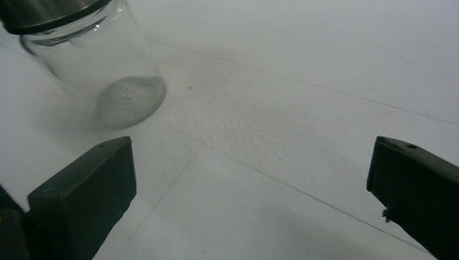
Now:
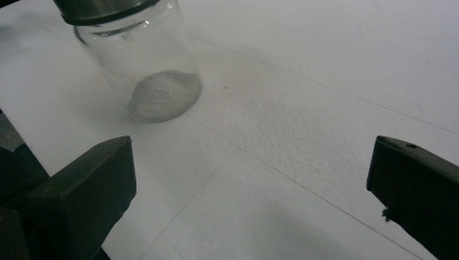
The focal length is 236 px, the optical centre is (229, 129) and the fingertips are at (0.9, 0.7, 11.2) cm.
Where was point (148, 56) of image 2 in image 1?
[104, 61]
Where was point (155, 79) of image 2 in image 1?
[118, 86]
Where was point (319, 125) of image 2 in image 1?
[281, 114]
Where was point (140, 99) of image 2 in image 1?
[104, 107]
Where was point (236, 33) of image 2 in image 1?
[197, 33]
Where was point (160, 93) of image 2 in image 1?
[124, 99]
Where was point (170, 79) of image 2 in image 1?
[133, 84]
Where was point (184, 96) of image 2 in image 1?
[148, 100]
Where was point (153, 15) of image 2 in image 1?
[103, 19]
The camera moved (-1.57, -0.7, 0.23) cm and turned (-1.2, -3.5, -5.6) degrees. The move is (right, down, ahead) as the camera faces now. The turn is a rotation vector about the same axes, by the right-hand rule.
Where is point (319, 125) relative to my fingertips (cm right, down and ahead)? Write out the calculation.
Same point in image 1: (281, 114)
Lens distortion: small
Without the rotation = (281, 114) rotated by (1.2, 3.5, 5.6) degrees = (298, 115)
Parallax in x = 298 − 319 = -21 px
Pixels from centre = 298 − 229 = 69 px
Depth = (focal length × move right − pixels from centre × move ahead) / parallax = (236 × (-1.57) − 69 × 0.23) / (-21) = (-370.52 − 15.87) / (-21) = -386.39 / (-21) = 18.4 cm
Right of the camera = (x − centre x) × depth / focal length = (319 − 229) × 18.4 / 236 = 7.0 cm
Down from the camera = (y − centre y) × depth / focal length = (125 − 129) × 18.4 / 236 = -0.3 cm
From the fingertips = (right, down, depth) − fingertips = (7.0, -0.3, 18.4) − (0.9, 0.7, 11.2) = (6.1, -1.0, 7.2) cm
Is that point where the fingertips would close? no
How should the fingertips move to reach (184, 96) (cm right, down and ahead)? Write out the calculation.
Same point in image 1: (148, 100)
Lens distortion: small
Without the rotation = (148, 100) rotated by (1.2, 3.5, 5.6) degrees = (167, 89)
Parallax in x = 167 − 184 = -17 px
Pixels from centre = 167 − 229 = -62 px
Depth = (focal length × move right − pixels from centre × move ahead) / parallax = (236 × (-1.57) − (-62) × 0.23) / (-17) = (-370.52 − (-14.26)) / (-17) = -356.26 / (-17) = 21.0 cm
Right of the camera = (x − centre x) × depth / focal length = (184 − 229) × 21.0 / 236 = -4.0 cm
Down from the camera = (y − centre y) × depth / focal length = (96 − 129) × 21.0 / 236 = -2.9 cm
From the fingertips = (right, down, depth) − fingertips = (-4.0, -2.9, 21.0) − (0.9, 0.7, 11.2) = (-4.9, -3.6, 9.8) cm
Is that point where the fingertips would close? no
